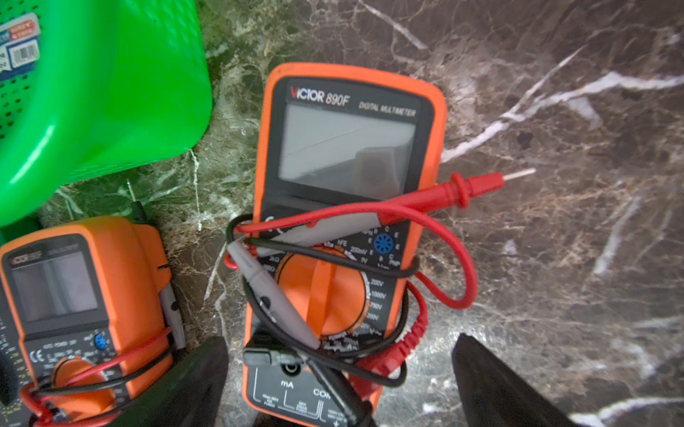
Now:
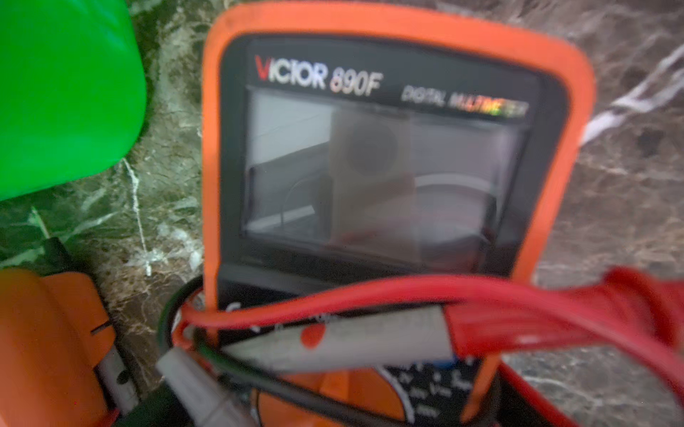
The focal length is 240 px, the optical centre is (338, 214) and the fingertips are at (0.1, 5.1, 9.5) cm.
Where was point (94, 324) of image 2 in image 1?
[159, 263]
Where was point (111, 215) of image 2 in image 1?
[177, 187]
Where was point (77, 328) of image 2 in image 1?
[150, 262]
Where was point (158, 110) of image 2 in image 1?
[216, 117]
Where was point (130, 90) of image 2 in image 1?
[202, 103]
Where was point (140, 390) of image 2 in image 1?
[184, 318]
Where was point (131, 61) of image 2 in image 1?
[205, 85]
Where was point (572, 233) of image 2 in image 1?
[482, 198]
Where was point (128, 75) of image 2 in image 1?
[202, 94]
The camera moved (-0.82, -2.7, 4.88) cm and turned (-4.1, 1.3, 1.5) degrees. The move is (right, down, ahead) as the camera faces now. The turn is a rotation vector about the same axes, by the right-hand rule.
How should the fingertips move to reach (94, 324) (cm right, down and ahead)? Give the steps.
Match in image 1: (159, 263)
Lens distortion: small
Corrected for the turn = (159, 263) rotated by (4.1, -1.3, -1.5) degrees = (154, 251)
Disparity in y = 251 - 324 = -73 px
Pixels from centre = 251 - 214 = 37 px
Depth = (focal length · move down - pixels from centre · move ahead) / disparity = (240 · (-2.7) - 37 · 4.88) / (-73) = (-648 - 180.56) / (-73) = -828.56 / (-73) = 11.4 cm
Right of the camera ≈ -11.6 cm
Down from the camera ≈ 4.9 cm
Offset = (right, down, depth) - fingertips = (-11.6, 4.9, 11.4) - (0.1, 5.1, 9.5) = (-11.7, -0.2, 1.9) cm
Between the fingers? no
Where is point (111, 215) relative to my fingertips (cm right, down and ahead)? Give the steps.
Match in image 1: (177, 187)
Lens distortion: small
Corrected for the turn = (177, 187) rotated by (4.1, -1.3, -1.5) degrees = (166, 173)
Disparity in x = 166 - 111 = 55 px
Pixels from centre = 166 - 338 = -172 px
Depth = (focal length · move right - pixels from centre · move ahead) / disparity = (240 · (-0.82) - (-172) · 4.88) / 55 = (-196.8 - (-839.36)) / 55 = 642.56 / 55 = 11.7 cm
Right of the camera = (x - centre x) · depth / focal length = (111 - 338) · 11.7 / 240 = -11.1 cm
Down from the camera = (y - centre y) · depth / focal length = (215 - 214) · 11.7 / 240 = 0.0 cm
Offset = (right, down, depth) - fingertips = (-11.1, 0.0, 11.7) - (0.1, 5.1, 9.5) = (-11.2, -5.1, 2.2) cm
Between the fingers? no
